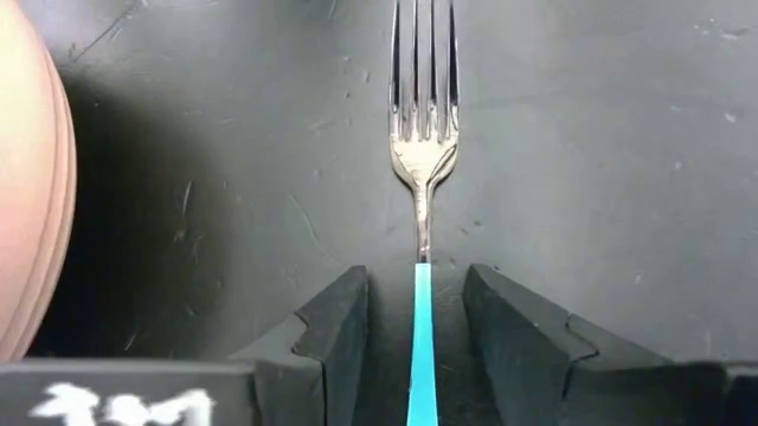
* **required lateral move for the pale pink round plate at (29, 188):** left
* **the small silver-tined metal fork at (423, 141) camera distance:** 11.3 cm
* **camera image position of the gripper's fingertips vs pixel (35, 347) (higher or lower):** higher
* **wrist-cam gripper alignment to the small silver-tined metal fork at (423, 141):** 0.2 cm to the right, 3.6 cm up
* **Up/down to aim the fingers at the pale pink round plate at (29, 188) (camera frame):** up
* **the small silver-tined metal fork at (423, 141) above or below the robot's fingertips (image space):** above
